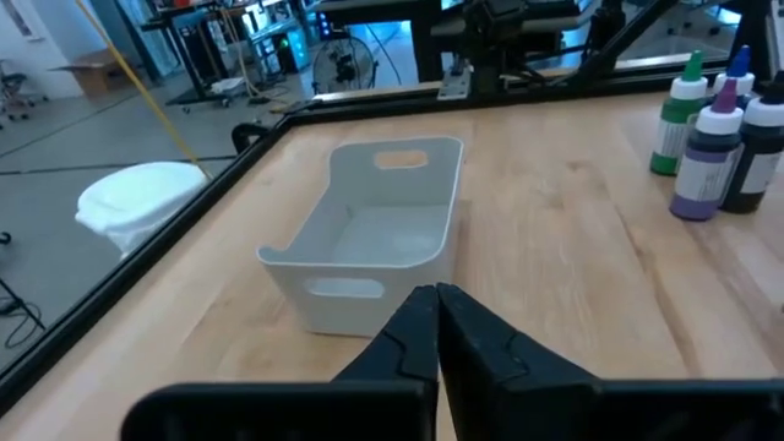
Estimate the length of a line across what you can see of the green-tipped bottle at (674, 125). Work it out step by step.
Physical size ≈ 11.6 cm
Endpoints: (656, 173), (701, 58)
Apparent size = √((701 - 656)² + (173 - 58)²) = 123 px
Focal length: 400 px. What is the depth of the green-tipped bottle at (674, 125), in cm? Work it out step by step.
Distance from the camera = focal length × physical size / apparent size = 400 × 11.6 / 123 = 37.7 cm
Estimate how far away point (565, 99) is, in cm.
65.9
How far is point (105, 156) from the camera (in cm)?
332.9
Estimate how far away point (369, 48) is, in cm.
324.3
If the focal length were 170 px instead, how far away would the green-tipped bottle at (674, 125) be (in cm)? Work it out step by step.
Distance from the camera = focal length × physical size / apparent size = 170 × 11.6 / 123 = 16.0 cm
